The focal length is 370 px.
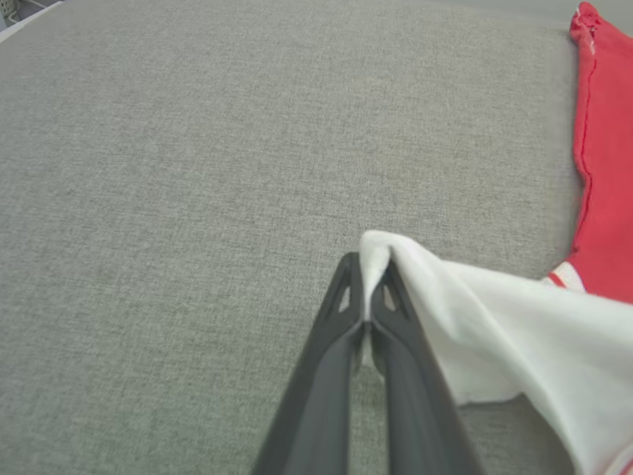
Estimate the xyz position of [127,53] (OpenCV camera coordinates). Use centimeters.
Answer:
(-12.8, -12.6, 26.2)

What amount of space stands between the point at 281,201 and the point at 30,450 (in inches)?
5.06

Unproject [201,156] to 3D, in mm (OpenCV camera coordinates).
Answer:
(-58, -42, 197)

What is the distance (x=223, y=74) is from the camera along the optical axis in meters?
0.240

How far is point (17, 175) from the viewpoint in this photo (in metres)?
0.194

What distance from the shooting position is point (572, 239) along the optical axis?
0.162 metres

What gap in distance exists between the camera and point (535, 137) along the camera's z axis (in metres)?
0.201

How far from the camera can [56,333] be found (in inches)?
5.79

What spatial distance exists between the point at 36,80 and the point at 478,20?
0.330 m

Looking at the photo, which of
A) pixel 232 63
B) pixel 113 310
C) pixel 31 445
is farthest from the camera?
pixel 232 63

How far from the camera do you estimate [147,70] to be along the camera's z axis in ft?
0.806

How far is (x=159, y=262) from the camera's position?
16.3cm

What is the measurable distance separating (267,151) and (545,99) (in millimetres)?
179

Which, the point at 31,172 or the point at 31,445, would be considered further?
the point at 31,172

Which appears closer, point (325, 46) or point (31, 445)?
point (31, 445)

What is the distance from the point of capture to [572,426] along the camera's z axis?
0.099 metres

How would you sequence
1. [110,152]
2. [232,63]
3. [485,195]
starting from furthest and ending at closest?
1. [232,63]
2. [110,152]
3. [485,195]

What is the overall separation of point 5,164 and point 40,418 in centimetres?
13.7

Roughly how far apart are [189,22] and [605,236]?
31.0 centimetres

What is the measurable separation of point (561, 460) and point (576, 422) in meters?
0.031

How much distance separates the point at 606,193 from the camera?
6.93 inches

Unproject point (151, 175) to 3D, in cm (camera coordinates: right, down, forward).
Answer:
(-8.1, -3.1, 19.0)

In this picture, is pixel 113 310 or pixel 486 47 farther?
pixel 486 47
